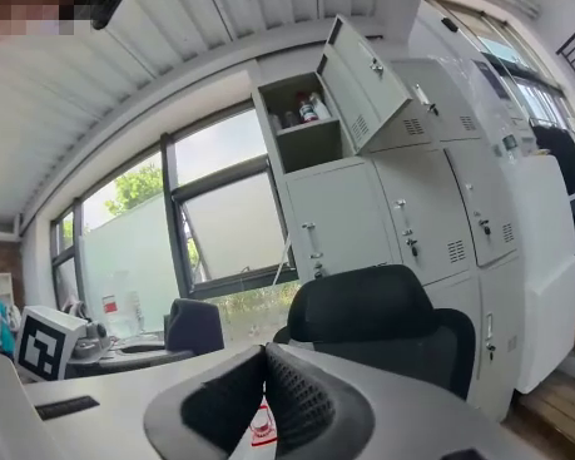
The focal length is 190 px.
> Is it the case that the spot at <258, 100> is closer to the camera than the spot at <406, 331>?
no
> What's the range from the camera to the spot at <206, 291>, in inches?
51.5 inches
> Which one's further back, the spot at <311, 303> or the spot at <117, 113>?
the spot at <117, 113>
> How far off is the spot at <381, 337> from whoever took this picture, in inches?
15.6 inches
